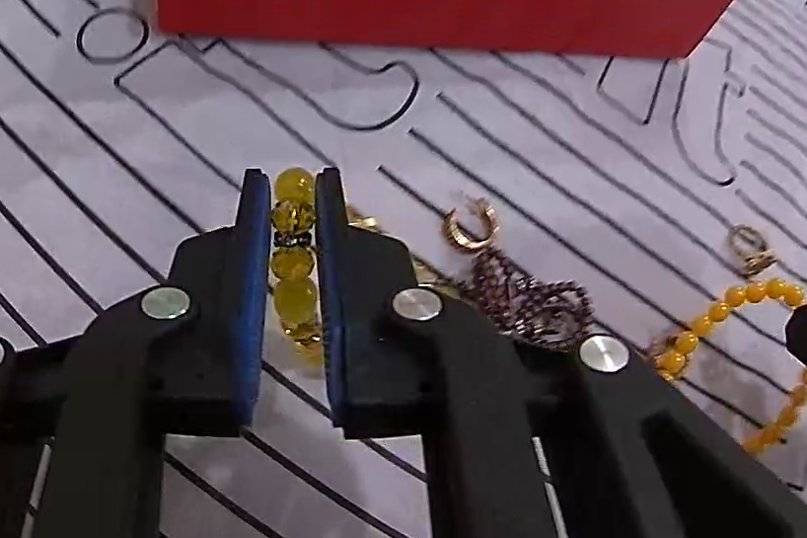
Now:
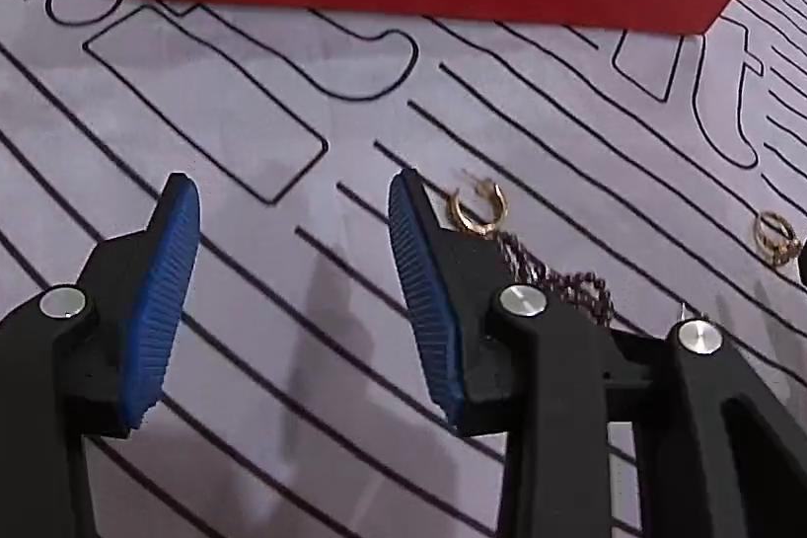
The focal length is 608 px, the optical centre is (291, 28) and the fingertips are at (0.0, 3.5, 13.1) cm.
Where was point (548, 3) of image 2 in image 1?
[538, 33]
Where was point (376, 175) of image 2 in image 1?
[380, 197]
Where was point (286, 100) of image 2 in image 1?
[300, 130]
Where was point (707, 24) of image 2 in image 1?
[690, 48]
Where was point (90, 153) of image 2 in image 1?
[126, 182]
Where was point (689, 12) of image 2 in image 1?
[672, 39]
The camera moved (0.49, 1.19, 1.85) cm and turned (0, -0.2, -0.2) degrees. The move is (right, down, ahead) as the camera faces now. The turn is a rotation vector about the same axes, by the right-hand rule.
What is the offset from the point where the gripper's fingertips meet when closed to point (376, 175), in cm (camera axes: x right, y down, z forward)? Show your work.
Match in image 1: (380, 197)
Lens distortion: too large to triangulate
Estimated depth ≈ 16.6 cm
Right of the camera = (x - centre x) · depth / focal length = (376 - 291) · 16.6 / 608 = 2.3 cm
Down from the camera = (y - centre y) · depth / focal length = (175 - 28) · 16.6 / 608 = 4.0 cm
From the fingertips = (right, down, depth) - fingertips = (2.3, 4.0, 16.6) - (0.0, 3.5, 13.1) = (2.3, 0.5, 3.5) cm
Between the fingers? no
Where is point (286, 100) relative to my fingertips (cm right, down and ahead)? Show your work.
Match in image 1: (300, 130)
Lens distortion: small
Corrected for the turn = (300, 130) rotated by (0, 0.2, 0.2) degrees = (302, 130)
Parallax in y = 130 - 100 = 30 px
Pixels from centre = 130 - 28 = 102 px
Depth = (focal length · move down - pixels from centre · move ahead) / parallax = (608 · 1.19 - 102 · 1.85) / 30 = (723.52 - 188.7) / 30 = 534.82 / 30 = 17.8 cm
Right of the camera = (x - centre x) · depth / focal length = (286 - 291) · 17.8 / 608 = -0.1 cm
Down from the camera = (y - centre y) · depth / focal length = (100 - 28) · 17.8 / 608 = 2.1 cm
From the fingertips = (right, down, depth) - fingertips = (-0.1, 2.1, 17.8) - (0.0, 3.5, 13.1) = (-0.1, -1.4, 4.7) cm
Between the fingers? no
